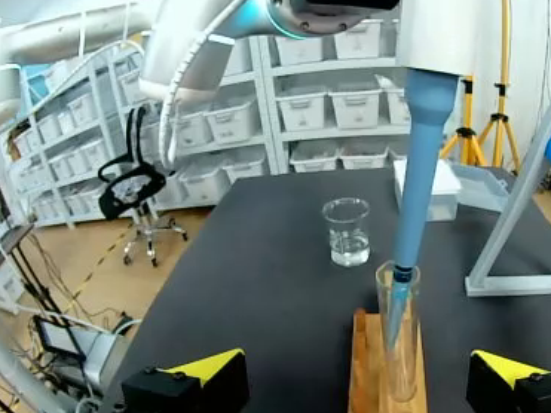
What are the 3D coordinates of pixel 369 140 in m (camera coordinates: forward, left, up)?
(2.055, -0.621, 0.464)

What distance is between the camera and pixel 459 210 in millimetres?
504

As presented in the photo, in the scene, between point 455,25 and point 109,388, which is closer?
point 455,25

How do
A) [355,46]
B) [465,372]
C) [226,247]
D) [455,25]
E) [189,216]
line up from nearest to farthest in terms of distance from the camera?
1. [455,25]
2. [465,372]
3. [226,247]
4. [355,46]
5. [189,216]

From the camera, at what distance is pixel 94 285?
1.950 metres

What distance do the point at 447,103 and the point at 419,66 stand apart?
15mm

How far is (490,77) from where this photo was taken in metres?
1.736

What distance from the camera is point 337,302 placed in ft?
1.280

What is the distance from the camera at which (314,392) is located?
0.284 m

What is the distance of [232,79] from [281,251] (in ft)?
5.295

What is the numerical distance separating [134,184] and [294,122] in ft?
3.559

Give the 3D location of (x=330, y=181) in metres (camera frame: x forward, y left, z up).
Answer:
(0.704, -0.123, 0.056)

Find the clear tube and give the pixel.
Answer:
(409, 351)

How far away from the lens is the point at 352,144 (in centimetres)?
209.4

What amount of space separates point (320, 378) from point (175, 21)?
0.407 m

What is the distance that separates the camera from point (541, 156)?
0.226 metres

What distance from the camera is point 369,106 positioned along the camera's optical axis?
1.671 meters

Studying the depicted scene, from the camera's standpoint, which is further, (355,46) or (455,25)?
(355,46)
